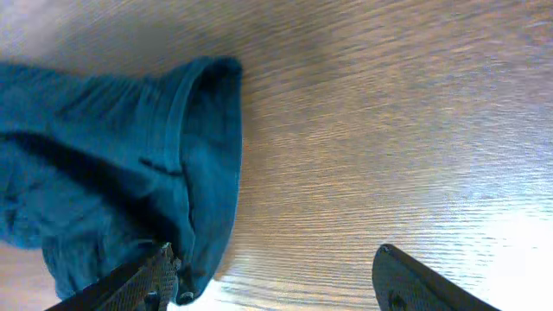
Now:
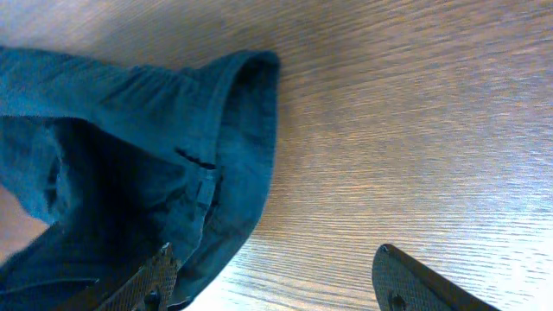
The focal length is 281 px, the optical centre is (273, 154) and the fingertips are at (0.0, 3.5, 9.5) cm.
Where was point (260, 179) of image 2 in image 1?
[228, 184]
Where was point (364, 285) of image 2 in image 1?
[332, 281]
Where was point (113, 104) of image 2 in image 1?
[70, 116]
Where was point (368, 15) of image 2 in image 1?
[321, 18]
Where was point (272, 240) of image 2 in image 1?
[242, 243]
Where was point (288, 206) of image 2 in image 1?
[255, 208]
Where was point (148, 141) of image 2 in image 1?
[108, 150]
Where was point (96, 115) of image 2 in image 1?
[52, 127]
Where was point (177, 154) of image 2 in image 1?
[143, 163]
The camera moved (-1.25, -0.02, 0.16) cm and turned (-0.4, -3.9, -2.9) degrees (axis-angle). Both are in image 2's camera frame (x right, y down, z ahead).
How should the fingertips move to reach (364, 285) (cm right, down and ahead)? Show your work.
Match in image 1: (332, 281)
Lens distortion: small
With the camera's turn undone = (332, 281) rotated by (0.4, 3.9, 2.9) degrees = (345, 284)
Parallax in x = 345 − 364 = -19 px
Pixels from centre = 345 − 273 = 72 px
Depth = (focal length × move right − pixels from centre × move ahead) / parallax = (281 × (-1.25) − 72 × 0.16) / (-19) = (-351.25 − 11.52) / (-19) = -362.77 / (-19) = 19.1 cm
Right of the camera = (x − centre x) × depth / focal length = (364 − 273) × 19.1 / 281 = 6.2 cm
Down from the camera = (y − centre y) × depth / focal length = (285 − 154) × 19.1 / 281 = 8.9 cm
Offset = (right, down, depth) − fingertips = (6.2, 8.9, 19.1) − (0.0, 3.5, 9.5) = (6.2, 5.4, 9.6) cm
Would the fingertips close on that exact spot? no
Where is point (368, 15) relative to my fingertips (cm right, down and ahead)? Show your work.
Match in image 1: (321, 18)
Lens distortion: small
With the camera's turn undone = (321, 18) rotated by (0.4, 3.9, 2.9) degrees = (348, 17)
Parallax in x = 348 − 368 = -20 px
Pixels from centre = 348 − 273 = 75 px
Depth = (focal length × move right − pixels from centre × move ahead) / parallax = (281 × (-1.25) − 75 × 0.16) / (-20) = (-351.25 − 12) / (-20) = -363.25 / (-20) = 18.2 cm
Right of the camera = (x − centre x) × depth / focal length = (368 − 273) × 18.2 / 281 = 6.2 cm
Down from the camera = (y − centre y) × depth / focal length = (15 − 154) × 18.2 / 281 = -9.0 cm
Offset = (right, down, depth) − fingertips = (6.2, -9.0, 18.2) − (0.0, 3.5, 9.5) = (6.2, -12.5, 8.7) cm
Would the fingertips close on that exact spot? no
